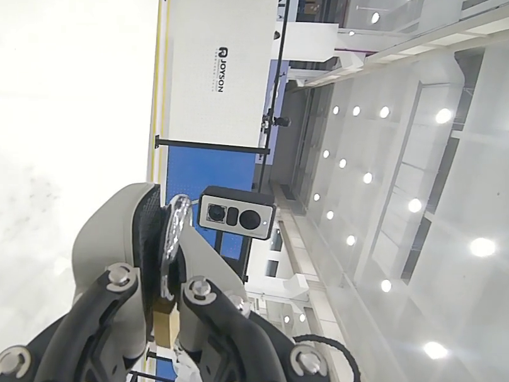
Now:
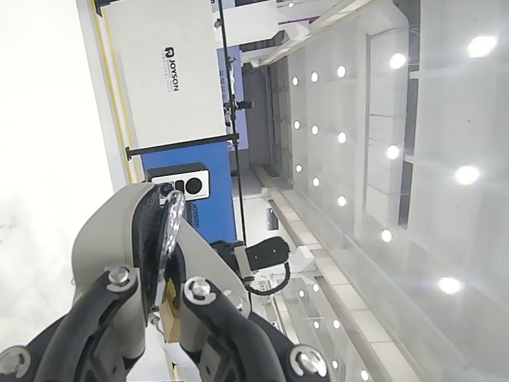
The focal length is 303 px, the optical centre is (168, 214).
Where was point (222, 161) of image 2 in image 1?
[247, 173]
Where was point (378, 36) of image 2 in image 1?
[430, 87]
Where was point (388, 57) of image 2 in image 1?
[436, 110]
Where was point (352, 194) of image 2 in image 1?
[363, 236]
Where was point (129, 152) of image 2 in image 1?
[158, 141]
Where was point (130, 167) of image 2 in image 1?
[155, 156]
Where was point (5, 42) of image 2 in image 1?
[93, 12]
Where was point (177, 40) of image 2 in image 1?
[233, 42]
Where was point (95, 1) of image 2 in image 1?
out of view
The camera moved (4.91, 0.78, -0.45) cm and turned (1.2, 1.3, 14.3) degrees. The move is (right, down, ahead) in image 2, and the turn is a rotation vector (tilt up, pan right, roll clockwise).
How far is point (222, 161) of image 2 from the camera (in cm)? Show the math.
Same point in image 1: (247, 173)
Lens distortion: small
Without the rotation = (247, 173) rotated by (-1.2, -1.3, -14.3) degrees = (228, 162)
Disparity in x = 228 - 222 = 6 px, too small to triangulate
Estimated depth: about 310.1 cm
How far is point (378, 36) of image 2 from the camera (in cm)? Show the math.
Same point in image 1: (430, 87)
Lens distortion: too large to triangulate
Estimated depth: about 541.5 cm
